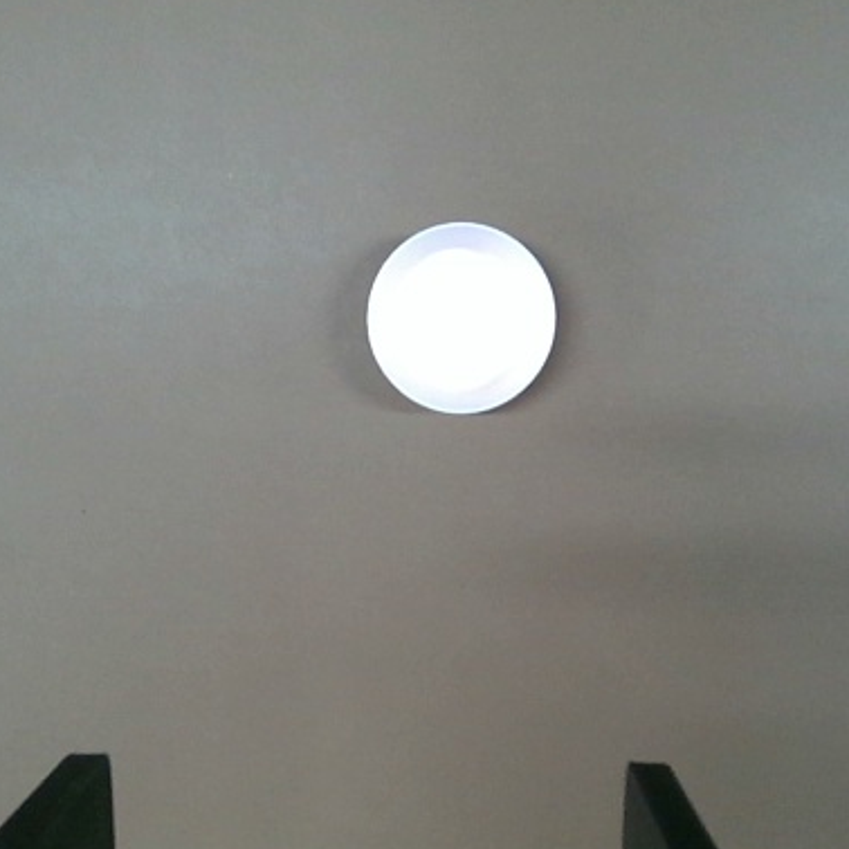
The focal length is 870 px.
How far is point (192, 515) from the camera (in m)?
0.623
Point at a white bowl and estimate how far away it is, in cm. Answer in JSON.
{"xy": [461, 317], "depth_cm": 59.3}
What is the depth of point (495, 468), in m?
0.612
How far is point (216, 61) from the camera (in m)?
0.568
